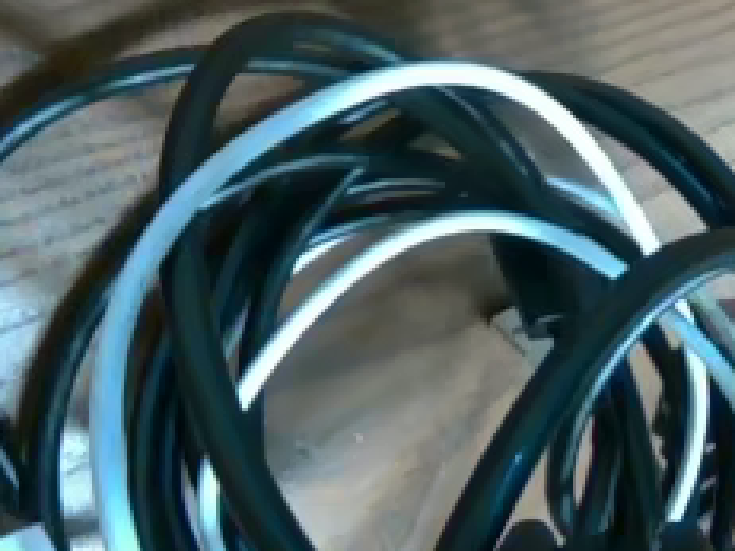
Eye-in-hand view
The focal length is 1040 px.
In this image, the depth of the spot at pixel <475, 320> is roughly 0.214 m.
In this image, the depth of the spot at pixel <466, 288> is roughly 0.211 m.
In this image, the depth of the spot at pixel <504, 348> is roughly 0.221 m.
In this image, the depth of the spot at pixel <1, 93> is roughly 0.156 m.
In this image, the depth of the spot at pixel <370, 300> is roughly 0.199 m.
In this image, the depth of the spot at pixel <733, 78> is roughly 0.241 m.
